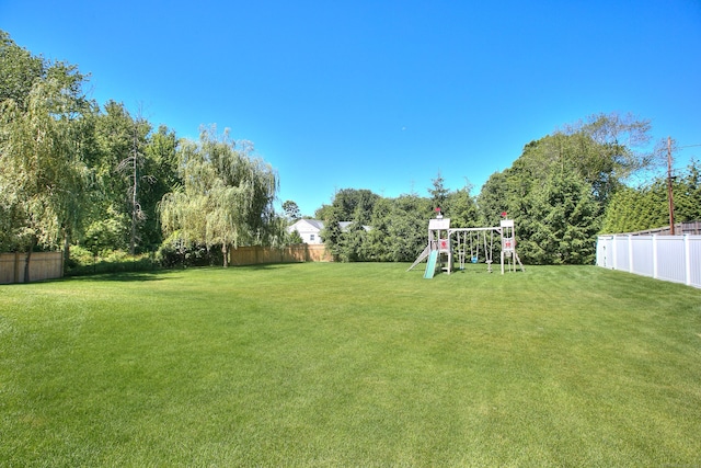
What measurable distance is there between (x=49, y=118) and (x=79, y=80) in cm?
1445

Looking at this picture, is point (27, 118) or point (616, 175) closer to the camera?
point (27, 118)

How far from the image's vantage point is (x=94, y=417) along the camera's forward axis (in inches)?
116

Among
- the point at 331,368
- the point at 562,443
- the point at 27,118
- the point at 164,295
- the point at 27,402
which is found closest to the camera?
the point at 562,443

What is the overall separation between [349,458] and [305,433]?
46 cm

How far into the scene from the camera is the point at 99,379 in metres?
3.59

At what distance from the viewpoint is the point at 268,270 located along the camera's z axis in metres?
19.8

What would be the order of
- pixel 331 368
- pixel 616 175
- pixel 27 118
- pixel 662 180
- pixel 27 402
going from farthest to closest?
pixel 616 175 > pixel 662 180 > pixel 27 118 > pixel 331 368 > pixel 27 402

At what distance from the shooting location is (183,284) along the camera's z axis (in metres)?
12.6

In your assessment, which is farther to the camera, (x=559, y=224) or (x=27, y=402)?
(x=559, y=224)

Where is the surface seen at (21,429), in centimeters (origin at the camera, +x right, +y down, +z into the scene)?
(-242, 144, 272)

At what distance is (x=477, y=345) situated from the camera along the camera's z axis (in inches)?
195

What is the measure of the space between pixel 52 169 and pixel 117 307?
10.7 meters

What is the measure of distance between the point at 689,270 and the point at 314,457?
1193 centimetres

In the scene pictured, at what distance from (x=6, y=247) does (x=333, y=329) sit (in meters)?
14.2

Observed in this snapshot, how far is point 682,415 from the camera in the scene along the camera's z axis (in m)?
3.00

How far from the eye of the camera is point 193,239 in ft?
68.3

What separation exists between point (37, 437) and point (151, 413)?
28.3 inches

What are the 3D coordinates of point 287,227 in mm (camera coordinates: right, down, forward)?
(-4236, -442, 24859)

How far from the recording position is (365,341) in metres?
5.13

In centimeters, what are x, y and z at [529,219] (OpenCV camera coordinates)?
(1065, -85, 2198)

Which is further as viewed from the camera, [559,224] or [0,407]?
[559,224]

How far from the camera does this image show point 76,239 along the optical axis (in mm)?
14320
